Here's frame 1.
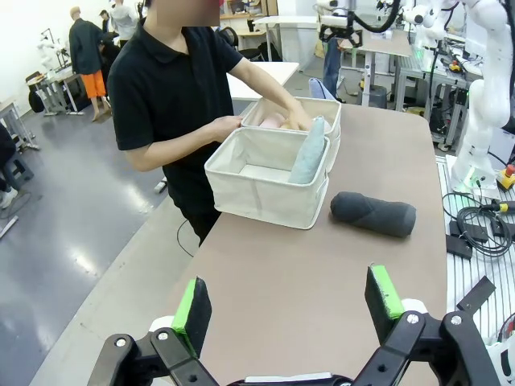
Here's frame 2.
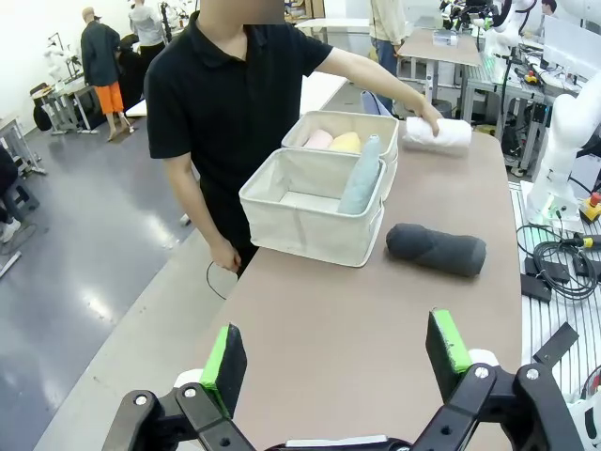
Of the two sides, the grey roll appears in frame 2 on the right.
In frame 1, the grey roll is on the right.
